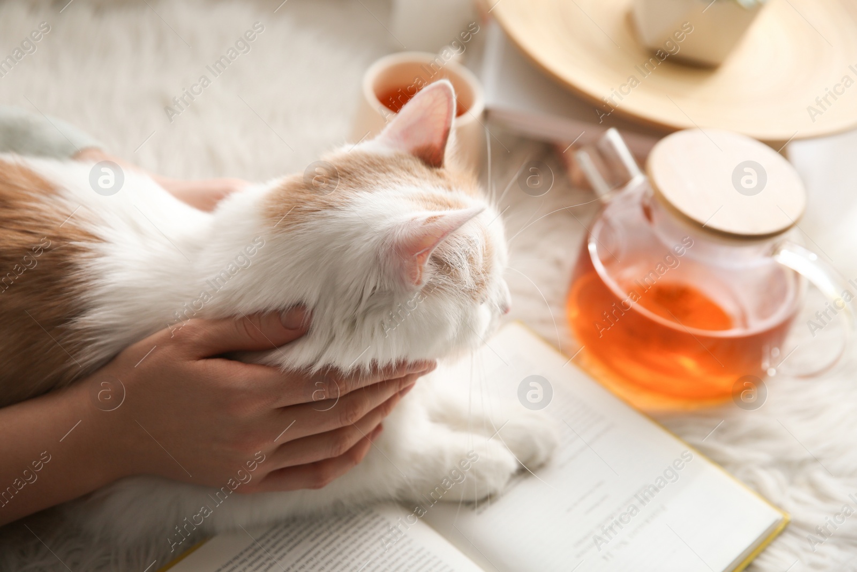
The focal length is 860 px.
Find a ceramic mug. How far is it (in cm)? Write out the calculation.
Location: (406, 83)
Edge pixels: (363, 80), (480, 116)
Apparent size = sqrt((480 - 363)**2 + (116 - 80)**2) = 122 px
Actual size ~ 7.9 cm
Distance = focal length * actual size / apparent size = 860 * 7.9 / 122 = 55.7 cm
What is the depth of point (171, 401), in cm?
36.8
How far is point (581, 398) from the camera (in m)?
0.483
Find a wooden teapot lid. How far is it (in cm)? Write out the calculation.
Location: (727, 184)
Edge pixels: (649, 156), (804, 207)
Apparent size = sqrt((804 - 649)**2 + (207 - 156)**2) = 163 px
Actual size ~ 8.7 cm
Distance = focal length * actual size / apparent size = 860 * 8.7 / 163 = 45.9 cm
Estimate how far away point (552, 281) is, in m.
0.547
